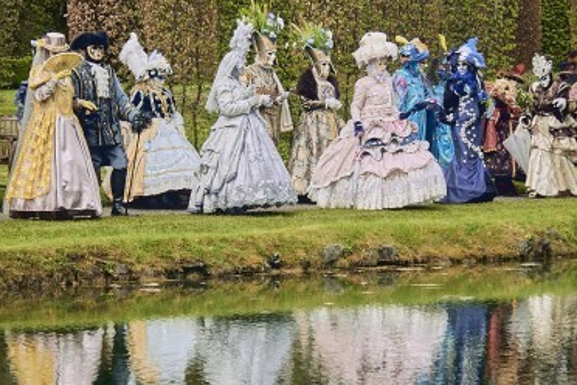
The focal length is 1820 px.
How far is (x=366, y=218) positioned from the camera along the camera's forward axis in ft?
60.4

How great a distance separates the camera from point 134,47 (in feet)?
65.9

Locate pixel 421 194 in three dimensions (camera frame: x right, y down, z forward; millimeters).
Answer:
(1415, 25, 19418)

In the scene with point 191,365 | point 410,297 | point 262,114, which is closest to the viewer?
point 191,365

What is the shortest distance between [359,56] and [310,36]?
1601mm

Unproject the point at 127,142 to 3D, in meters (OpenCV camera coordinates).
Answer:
(-1.81, -0.57, 20.44)

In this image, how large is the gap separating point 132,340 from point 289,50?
14719mm

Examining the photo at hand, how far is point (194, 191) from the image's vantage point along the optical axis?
747 inches

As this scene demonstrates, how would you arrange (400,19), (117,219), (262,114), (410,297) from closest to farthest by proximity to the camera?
1. (410,297)
2. (117,219)
3. (262,114)
4. (400,19)

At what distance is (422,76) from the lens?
2049cm

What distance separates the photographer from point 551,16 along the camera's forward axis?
33.7m

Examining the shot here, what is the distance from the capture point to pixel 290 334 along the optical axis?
12.1m

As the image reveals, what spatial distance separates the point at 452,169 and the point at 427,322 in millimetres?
8270

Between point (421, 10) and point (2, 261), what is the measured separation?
1195 cm

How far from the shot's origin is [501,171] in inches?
898

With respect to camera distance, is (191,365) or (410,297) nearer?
(191,365)

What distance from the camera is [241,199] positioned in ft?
60.7

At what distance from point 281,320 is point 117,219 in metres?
5.66

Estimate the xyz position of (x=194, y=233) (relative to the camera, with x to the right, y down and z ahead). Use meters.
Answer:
(-0.86, 0.38, 16.71)

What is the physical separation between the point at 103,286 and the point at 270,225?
2.77 meters

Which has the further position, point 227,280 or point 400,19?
point 400,19

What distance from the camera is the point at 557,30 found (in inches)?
1331

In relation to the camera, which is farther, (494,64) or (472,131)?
(494,64)
